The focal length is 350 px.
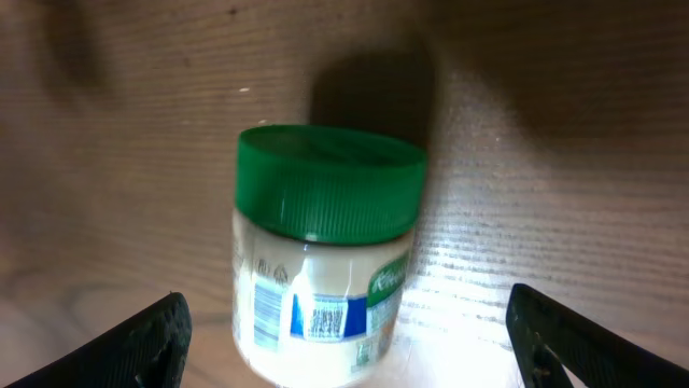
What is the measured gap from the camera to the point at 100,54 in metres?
0.201

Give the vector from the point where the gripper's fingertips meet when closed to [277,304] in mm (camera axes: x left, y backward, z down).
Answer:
(19, -12, -1)

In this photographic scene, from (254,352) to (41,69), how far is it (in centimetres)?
23.9

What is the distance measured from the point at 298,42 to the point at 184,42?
0.216 feet

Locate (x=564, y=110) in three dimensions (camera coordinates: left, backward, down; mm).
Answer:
(-79, -122, -29)

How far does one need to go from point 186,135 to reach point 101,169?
8.2 centimetres

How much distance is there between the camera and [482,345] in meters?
0.157

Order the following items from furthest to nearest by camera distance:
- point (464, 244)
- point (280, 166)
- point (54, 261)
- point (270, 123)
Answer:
point (54, 261), point (270, 123), point (464, 244), point (280, 166)

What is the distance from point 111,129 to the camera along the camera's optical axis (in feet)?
0.700

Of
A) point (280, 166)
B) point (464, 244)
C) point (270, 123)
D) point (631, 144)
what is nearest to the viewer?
point (280, 166)

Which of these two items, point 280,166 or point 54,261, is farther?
point 54,261

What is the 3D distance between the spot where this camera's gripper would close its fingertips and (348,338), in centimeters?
1.9

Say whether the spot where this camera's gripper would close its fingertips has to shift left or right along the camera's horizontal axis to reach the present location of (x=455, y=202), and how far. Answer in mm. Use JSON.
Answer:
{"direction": "right", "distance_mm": 48}

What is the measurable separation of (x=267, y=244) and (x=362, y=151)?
0.041m

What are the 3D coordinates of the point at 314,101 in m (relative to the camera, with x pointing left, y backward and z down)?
(0.012, -0.158, -0.041)

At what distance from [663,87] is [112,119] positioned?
10.31 inches

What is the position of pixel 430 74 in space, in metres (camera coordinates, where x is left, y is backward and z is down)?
(-0.035, -0.136, -0.046)

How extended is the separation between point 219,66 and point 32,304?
0.308 metres

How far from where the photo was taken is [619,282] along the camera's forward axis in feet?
0.425

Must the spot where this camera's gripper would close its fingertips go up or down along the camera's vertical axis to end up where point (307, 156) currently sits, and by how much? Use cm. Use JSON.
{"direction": "up", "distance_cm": 4.5}

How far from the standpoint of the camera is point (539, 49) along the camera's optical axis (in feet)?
0.395

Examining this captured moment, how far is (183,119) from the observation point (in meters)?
0.189

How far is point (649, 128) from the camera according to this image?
11.5cm

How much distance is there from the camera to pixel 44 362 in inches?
13.19

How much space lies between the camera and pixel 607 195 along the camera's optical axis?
124mm

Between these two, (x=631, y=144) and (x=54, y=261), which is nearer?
(x=631, y=144)

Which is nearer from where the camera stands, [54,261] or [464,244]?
[464,244]
